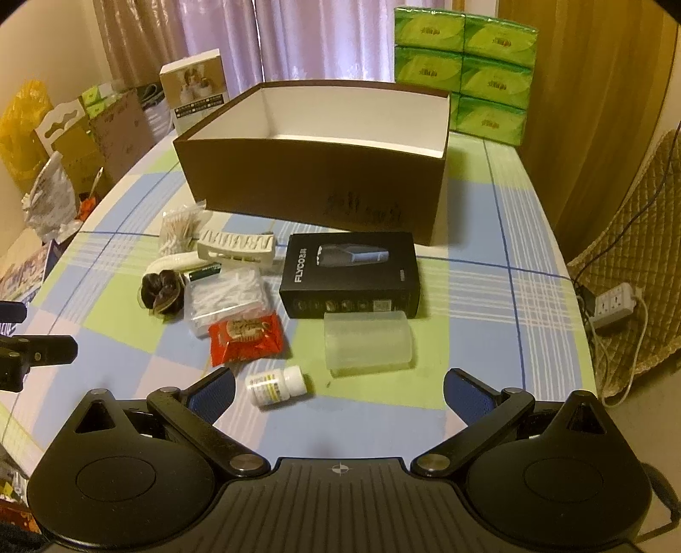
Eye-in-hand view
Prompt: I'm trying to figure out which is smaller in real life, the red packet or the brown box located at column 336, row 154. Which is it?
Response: The red packet.

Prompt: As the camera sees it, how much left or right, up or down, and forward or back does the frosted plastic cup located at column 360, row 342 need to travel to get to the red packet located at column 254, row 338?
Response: Left by 9.4 centimetres, then up by 0.1 centimetres, then forward by 0.8 centimetres.

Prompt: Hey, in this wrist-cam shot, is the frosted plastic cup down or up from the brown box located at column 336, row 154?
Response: Down.

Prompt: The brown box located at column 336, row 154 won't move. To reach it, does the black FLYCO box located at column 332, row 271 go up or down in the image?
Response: Up.

